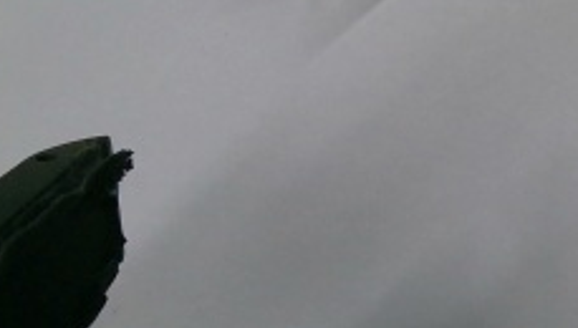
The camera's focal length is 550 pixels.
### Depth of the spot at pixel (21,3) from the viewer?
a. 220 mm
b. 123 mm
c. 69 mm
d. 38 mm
a

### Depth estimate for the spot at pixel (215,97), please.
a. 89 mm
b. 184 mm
b

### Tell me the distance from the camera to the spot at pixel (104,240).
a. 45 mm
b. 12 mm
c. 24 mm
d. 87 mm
d

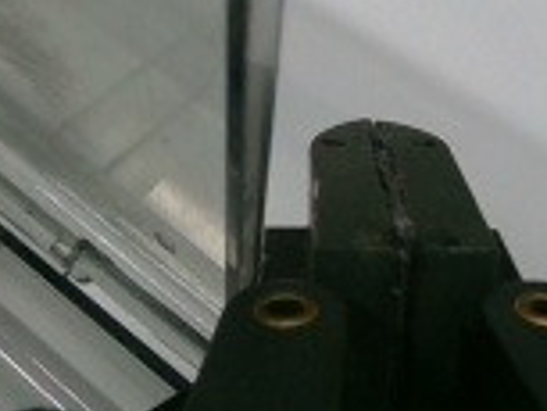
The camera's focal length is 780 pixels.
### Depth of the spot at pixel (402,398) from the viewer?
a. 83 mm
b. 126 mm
a

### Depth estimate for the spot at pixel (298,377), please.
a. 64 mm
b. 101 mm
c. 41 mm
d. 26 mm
a

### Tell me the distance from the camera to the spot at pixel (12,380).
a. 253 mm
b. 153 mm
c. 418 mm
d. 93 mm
b

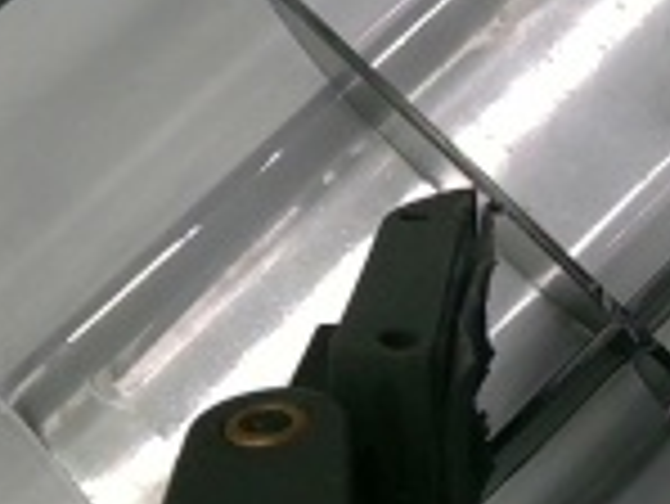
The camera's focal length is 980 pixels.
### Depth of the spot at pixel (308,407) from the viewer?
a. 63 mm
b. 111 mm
a

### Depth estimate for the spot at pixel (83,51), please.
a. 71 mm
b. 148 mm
b

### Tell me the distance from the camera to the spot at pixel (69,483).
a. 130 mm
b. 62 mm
a

